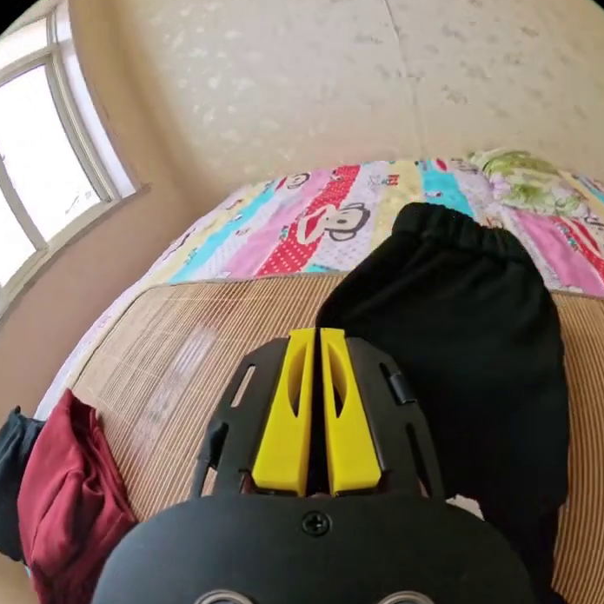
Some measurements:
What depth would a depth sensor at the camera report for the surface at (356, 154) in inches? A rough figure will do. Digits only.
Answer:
32
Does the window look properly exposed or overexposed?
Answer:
The window is overexposed and looks almost pure white.
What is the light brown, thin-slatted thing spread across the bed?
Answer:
It is a woven mat that looks like bamboo.
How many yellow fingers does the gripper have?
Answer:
Two
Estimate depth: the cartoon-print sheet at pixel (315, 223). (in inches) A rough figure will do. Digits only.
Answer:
21
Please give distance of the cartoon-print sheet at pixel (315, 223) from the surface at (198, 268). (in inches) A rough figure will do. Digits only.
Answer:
12
